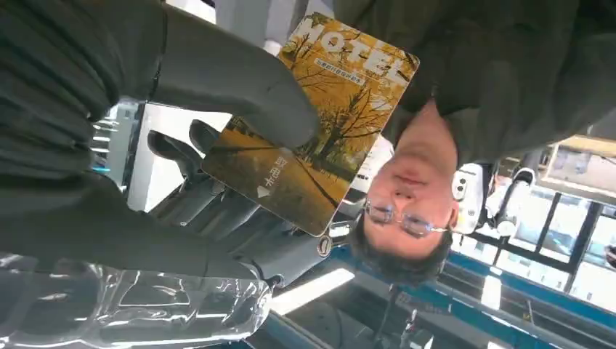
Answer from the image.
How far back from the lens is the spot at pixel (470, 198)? About 5.5 feet
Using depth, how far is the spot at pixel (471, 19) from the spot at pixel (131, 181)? About 12.2 feet
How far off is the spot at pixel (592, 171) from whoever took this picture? About 6.8 feet
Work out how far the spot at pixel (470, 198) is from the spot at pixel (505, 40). About 4.3 feet
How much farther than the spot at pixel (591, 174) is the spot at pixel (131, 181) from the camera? About 4.6 feet
